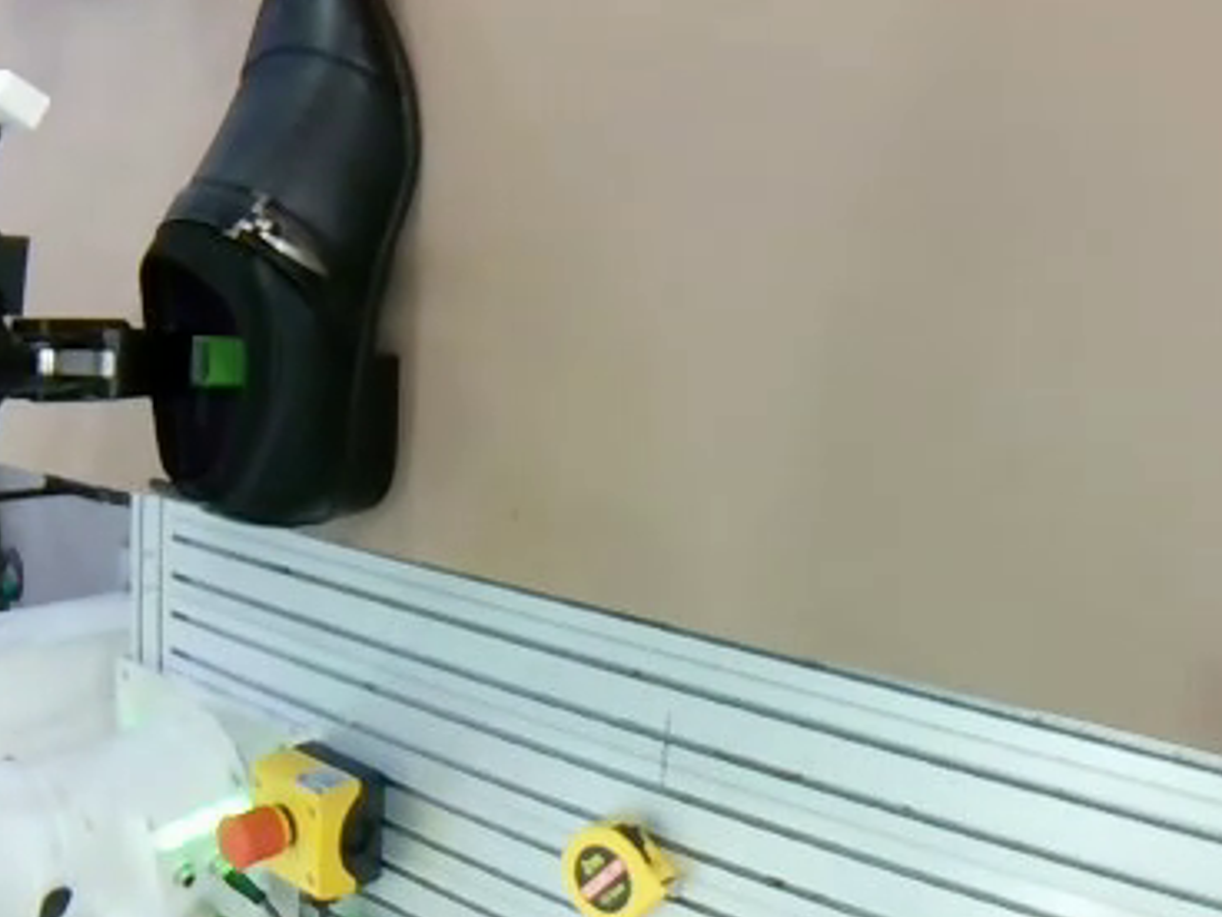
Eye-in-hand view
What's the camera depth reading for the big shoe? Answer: 17.6 inches
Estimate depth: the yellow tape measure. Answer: 25.6 inches
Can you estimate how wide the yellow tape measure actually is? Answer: 2.3 inches
